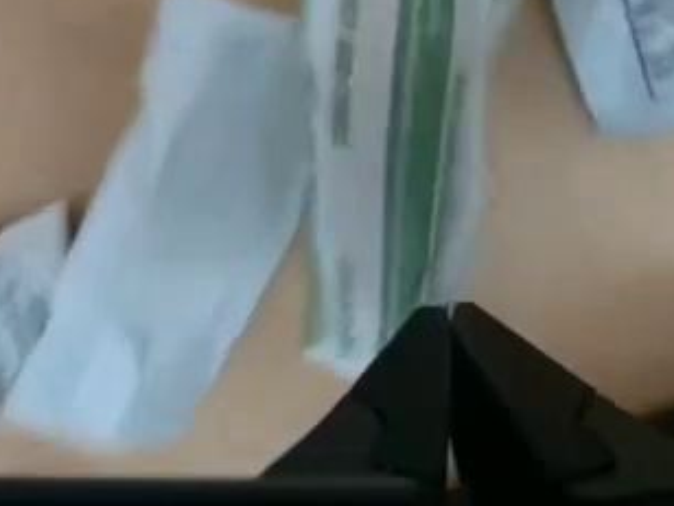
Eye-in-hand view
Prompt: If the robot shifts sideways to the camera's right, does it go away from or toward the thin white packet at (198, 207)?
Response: away from

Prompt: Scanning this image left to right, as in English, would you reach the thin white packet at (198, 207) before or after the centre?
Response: before

